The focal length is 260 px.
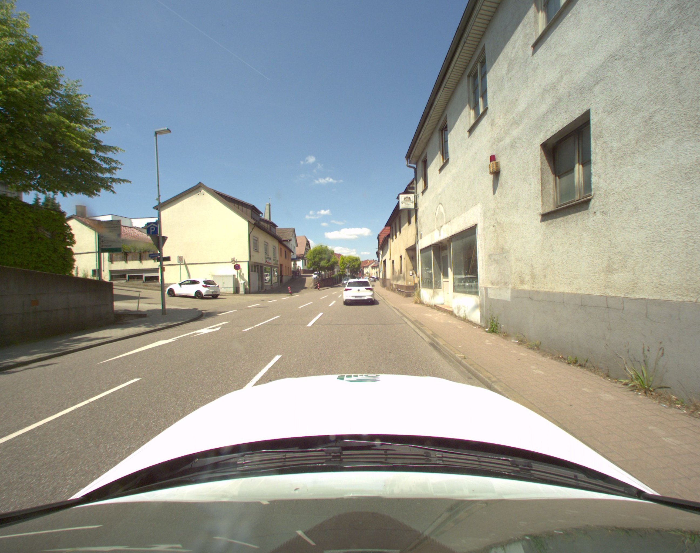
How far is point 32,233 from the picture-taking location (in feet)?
29.3

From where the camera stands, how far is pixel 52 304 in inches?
298

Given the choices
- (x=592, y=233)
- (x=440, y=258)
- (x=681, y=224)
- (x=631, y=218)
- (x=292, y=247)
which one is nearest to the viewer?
(x=681, y=224)

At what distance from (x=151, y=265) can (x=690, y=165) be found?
1284 inches

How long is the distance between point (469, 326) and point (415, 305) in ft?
17.4

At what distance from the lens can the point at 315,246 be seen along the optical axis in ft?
145

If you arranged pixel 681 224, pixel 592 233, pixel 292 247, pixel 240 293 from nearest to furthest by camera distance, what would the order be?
pixel 681 224 < pixel 592 233 < pixel 240 293 < pixel 292 247

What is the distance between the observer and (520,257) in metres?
5.03

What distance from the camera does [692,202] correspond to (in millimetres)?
2466

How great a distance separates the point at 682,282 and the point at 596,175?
1617 millimetres

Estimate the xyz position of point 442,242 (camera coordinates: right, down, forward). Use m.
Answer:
(3.41, -1.27, 10.25)

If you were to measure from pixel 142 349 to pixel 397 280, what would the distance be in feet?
52.8

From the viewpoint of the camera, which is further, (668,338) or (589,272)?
(589,272)

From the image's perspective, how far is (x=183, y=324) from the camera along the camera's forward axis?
9.95m

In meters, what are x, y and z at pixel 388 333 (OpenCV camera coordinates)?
(0.92, 1.58, 7.23)

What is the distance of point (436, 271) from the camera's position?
10866 mm

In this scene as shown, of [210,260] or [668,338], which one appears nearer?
[668,338]

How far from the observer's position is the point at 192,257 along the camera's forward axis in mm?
25394

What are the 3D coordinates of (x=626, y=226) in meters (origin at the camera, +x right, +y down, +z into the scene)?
(3.17, -0.56, 3.06)

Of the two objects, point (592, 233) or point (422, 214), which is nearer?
point (592, 233)

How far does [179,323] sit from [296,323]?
5.03m

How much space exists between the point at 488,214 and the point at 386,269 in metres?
22.5

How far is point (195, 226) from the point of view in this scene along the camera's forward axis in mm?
25417
